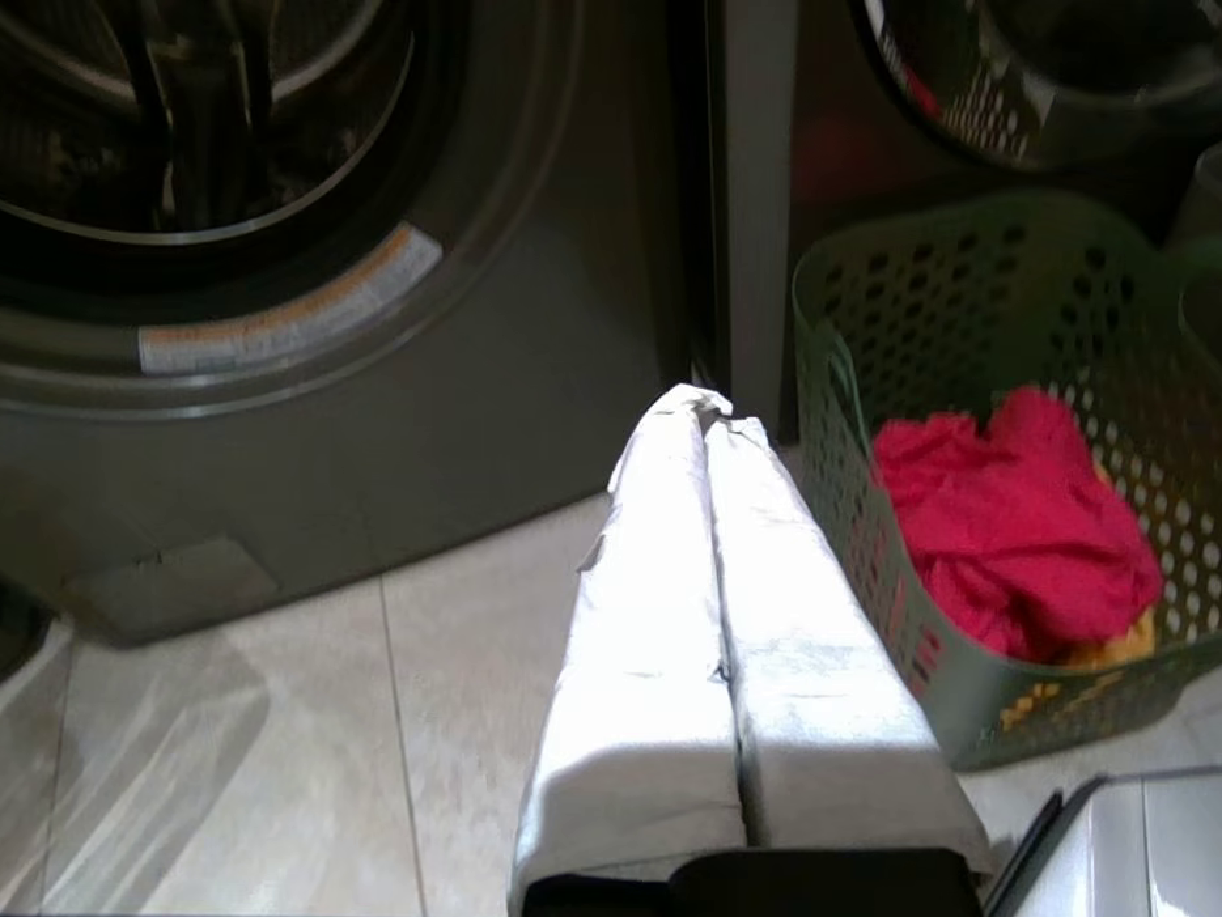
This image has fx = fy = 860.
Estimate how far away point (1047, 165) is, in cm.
68.4
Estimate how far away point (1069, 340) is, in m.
0.73
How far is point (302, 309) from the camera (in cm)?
65.1
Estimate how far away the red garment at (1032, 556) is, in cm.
64.4
